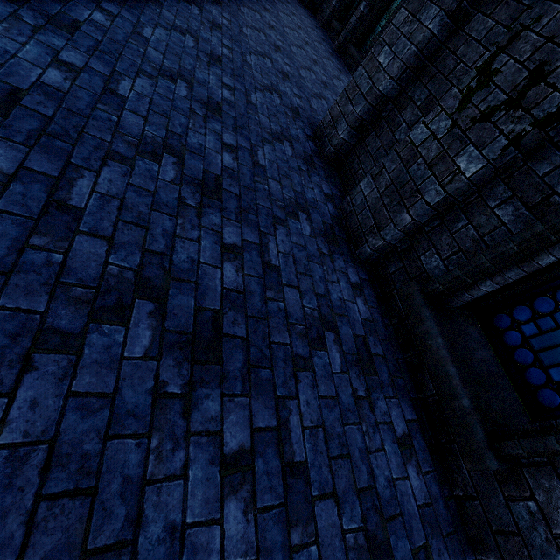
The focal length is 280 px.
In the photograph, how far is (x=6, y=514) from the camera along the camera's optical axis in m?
1.01

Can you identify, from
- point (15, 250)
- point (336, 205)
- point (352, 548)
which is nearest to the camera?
point (15, 250)

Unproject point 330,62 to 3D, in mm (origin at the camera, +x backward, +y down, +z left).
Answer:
(-9562, -7426, -1718)

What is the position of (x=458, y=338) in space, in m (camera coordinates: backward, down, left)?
(-2.46, 0.51, -1.57)

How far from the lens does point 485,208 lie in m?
2.55

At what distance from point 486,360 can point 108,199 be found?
10.8 ft

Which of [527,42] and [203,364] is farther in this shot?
[527,42]

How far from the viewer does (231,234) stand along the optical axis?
2430mm

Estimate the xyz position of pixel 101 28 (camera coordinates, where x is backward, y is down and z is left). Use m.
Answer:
(-2.98, -2.67, 1.89)

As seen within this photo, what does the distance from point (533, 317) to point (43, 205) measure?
149 inches

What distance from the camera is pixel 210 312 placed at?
191 cm

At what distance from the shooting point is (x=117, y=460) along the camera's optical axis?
49.4 inches

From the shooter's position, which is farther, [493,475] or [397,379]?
[397,379]

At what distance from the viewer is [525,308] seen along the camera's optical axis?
98.6 inches

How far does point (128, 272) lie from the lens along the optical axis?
174 centimetres

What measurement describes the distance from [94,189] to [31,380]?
1.27 metres

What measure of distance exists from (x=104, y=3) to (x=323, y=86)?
533 cm

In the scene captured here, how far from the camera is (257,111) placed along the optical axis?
161 inches

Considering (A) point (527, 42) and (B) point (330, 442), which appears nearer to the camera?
(B) point (330, 442)

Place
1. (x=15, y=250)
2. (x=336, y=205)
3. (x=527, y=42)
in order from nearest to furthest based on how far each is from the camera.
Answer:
1. (x=15, y=250)
2. (x=527, y=42)
3. (x=336, y=205)

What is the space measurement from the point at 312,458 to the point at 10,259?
6.67ft

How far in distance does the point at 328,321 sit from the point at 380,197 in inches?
66.7

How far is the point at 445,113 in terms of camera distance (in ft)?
9.14
